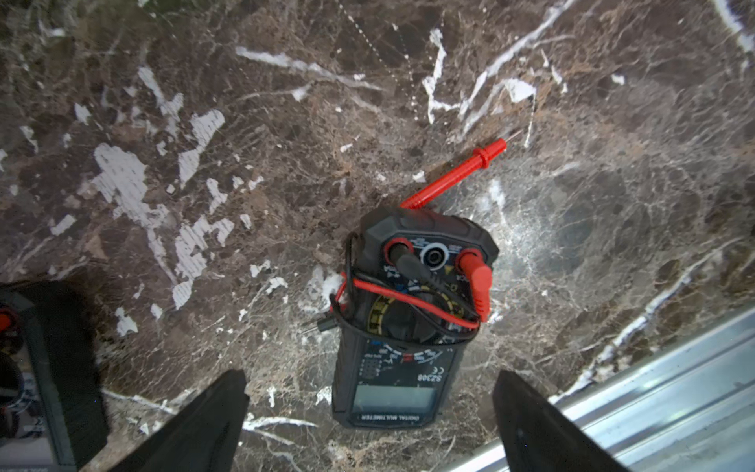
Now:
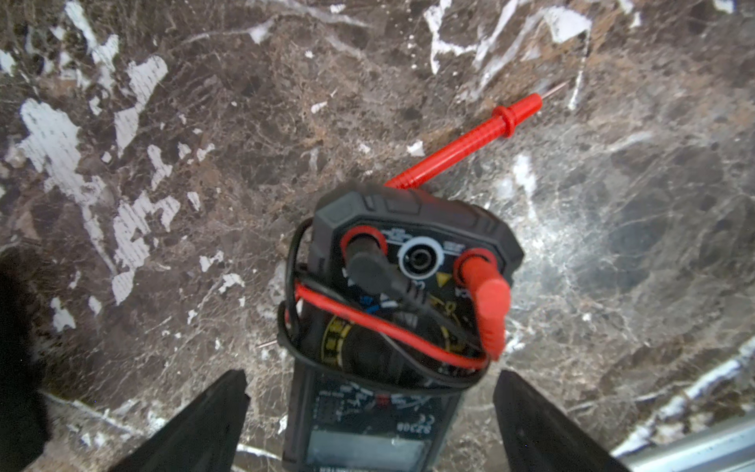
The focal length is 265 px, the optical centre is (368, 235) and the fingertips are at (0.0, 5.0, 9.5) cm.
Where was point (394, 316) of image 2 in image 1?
[418, 295]
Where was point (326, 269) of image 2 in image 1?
[374, 267]
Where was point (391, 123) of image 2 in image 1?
[400, 159]
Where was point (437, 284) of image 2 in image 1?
[444, 273]
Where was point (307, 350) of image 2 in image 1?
[357, 324]
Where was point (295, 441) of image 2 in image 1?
[344, 395]
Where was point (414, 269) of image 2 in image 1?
[430, 264]
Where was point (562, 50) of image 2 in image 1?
[518, 107]
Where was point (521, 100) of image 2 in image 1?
[492, 143]
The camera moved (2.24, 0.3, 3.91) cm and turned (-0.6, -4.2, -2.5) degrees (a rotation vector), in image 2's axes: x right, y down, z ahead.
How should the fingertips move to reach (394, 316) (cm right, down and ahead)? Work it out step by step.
In image 1: (418, 295)
Lens distortion: small
Without the rotation = (418, 295) rotated by (0.6, 4.2, 2.5) degrees = (436, 296)
Disparity in x = 436 - 394 = 42 px
Pixels from centre = 436 - 368 = 68 px
Depth = (focal length · move right - pixels from centre · move ahead) / disparity = (265 · 2.24 - 68 · 3.91) / 42 = (593.6 - 265.88) / 42 = 327.72 / 42 = 7.8 cm
Right of the camera ≈ 0.8 cm
Down from the camera ≈ 2.2 cm
From the fingertips = (right, down, depth) - fingertips = (0.8, 2.2, 7.8) - (0.0, 5.0, 9.5) = (0.8, -2.8, -1.7) cm
Would the fingertips close on that exact spot? no
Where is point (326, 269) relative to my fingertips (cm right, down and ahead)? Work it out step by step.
In image 1: (374, 267)
Lens distortion: small
Without the rotation = (374, 267) rotated by (0.6, 4.2, 2.5) degrees = (392, 265)
Disparity in x = 392 - 326 = 66 px
Pixels from centre = 392 - 368 = 24 px
Depth = (focal length · move right - pixels from centre · move ahead) / disparity = (265 · 2.24 - 24 · 3.91) / 66 = (593.6 - 93.84) / 66 = 499.76 / 66 = 7.6 cm
Right of the camera = (x - centre x) · depth / focal length = (326 - 368) · 7.6 / 265 = -1.2 cm
Down from the camera = (y - centre y) · depth / focal length = (269 - 235) · 7.6 / 265 = 1.0 cm
From the fingertips = (right, down, depth) - fingertips = (-1.2, 1.0, 7.6) - (0.0, 5.0, 9.5) = (-1.2, -4.0, -1.9) cm
Would the fingertips close on that exact spot? no
